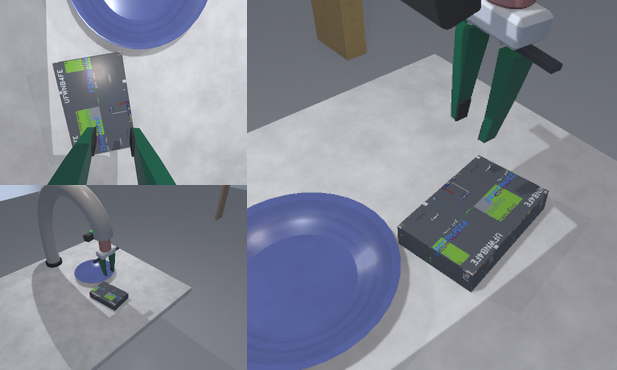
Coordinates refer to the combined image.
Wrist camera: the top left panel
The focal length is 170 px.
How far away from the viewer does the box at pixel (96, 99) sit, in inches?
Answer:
9.7in.
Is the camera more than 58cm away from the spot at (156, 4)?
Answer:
No.
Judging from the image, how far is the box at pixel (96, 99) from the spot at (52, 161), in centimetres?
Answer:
14.1cm.
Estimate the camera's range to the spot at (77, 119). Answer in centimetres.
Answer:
24.7cm.
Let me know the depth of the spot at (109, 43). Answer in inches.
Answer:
10.4in.
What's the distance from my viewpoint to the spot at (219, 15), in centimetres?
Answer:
28.3cm.
